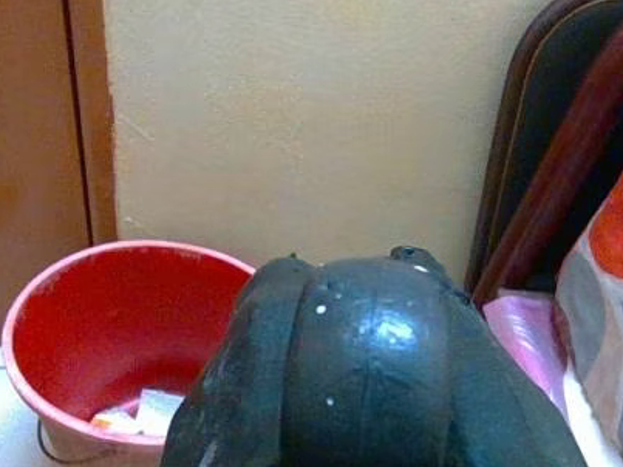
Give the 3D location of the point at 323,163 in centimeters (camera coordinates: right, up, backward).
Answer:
(1.6, 8.3, -75.0)

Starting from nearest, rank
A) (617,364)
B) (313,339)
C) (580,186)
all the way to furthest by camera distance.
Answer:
(313,339)
(617,364)
(580,186)

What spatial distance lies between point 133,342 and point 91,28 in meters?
0.400

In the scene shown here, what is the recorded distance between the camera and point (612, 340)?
0.553 metres

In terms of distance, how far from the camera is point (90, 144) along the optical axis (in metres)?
0.721

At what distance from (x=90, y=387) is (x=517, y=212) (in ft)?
1.872

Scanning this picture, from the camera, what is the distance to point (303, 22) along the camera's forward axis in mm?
640

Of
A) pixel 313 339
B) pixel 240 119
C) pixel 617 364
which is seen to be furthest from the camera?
pixel 240 119

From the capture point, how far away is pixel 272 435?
6.0 cm

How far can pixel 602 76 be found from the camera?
0.562 metres

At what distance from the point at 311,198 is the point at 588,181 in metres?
0.314

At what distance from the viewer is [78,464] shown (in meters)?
0.645

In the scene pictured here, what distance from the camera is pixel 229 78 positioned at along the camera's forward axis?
0.677 m

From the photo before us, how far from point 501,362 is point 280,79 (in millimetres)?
638

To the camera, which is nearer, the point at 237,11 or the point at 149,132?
the point at 237,11

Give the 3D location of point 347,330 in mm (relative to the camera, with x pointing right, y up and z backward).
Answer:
(3, -9, -61)

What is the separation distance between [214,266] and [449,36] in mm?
369

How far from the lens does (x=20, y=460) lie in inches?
32.04

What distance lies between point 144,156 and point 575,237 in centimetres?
48.2

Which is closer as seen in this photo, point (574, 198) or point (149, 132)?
point (574, 198)

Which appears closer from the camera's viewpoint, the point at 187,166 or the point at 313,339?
the point at 313,339

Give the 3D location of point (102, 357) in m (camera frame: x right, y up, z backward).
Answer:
(-0.268, -0.160, -0.814)

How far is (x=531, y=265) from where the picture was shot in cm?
69.0
